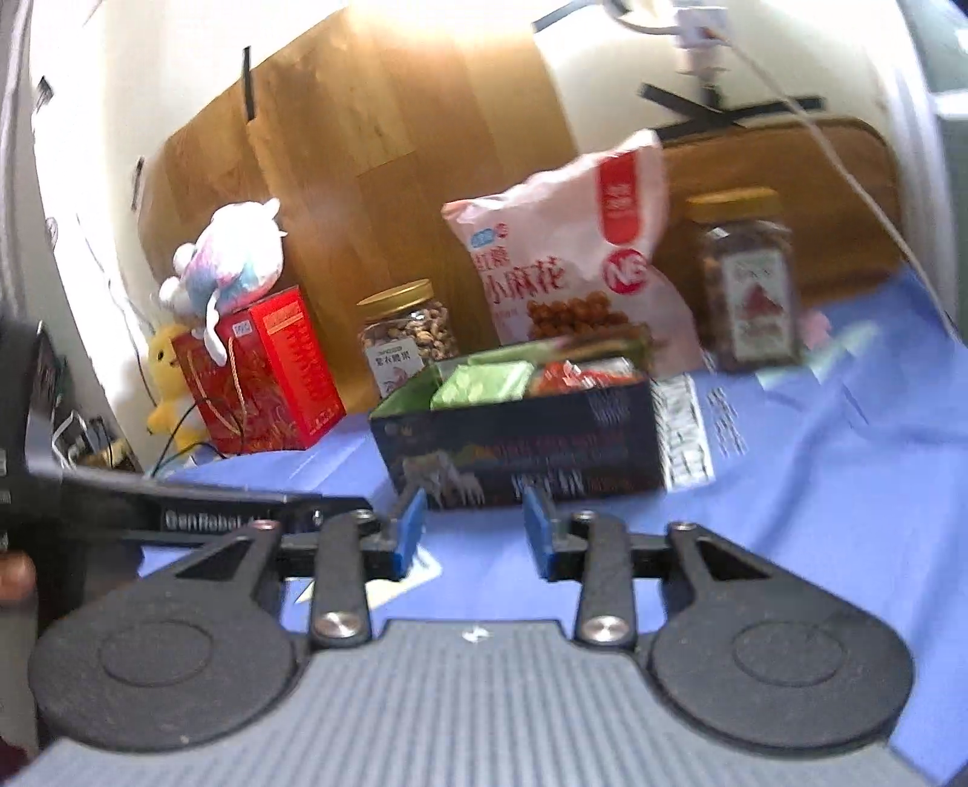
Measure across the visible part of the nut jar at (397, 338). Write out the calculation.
Real span: about 10.2 cm
Endpoints: (364, 351), (448, 320)
Span in the image = sqrt((448 - 364)^2 + (351 - 320)^2) = 90 px
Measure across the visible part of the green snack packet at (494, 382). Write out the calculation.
Real span: about 7.6 cm
Endpoints: (440, 388), (529, 379)
Span in the image = sqrt((529 - 440)^2 + (388 - 379)^2) = 89 px
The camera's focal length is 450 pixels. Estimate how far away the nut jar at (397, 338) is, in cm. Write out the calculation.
Depth = focal length * real span / span in the image = 450 * 10.2 / 90 = 51.0 cm
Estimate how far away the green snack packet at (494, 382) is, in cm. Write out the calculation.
Depth = focal length * real span / span in the image = 450 * 7.6 / 89 = 38.4 cm
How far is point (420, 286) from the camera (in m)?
0.473
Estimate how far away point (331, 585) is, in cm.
6.5
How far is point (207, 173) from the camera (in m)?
0.557
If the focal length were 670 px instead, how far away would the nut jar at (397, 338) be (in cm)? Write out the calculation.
Depth = focal length * real span / span in the image = 670 * 10.2 / 90 = 75.9 cm
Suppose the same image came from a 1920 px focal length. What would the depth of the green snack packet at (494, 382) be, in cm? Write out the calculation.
Depth = focal length * real span / span in the image = 1920 * 7.6 / 89 = 164.0 cm
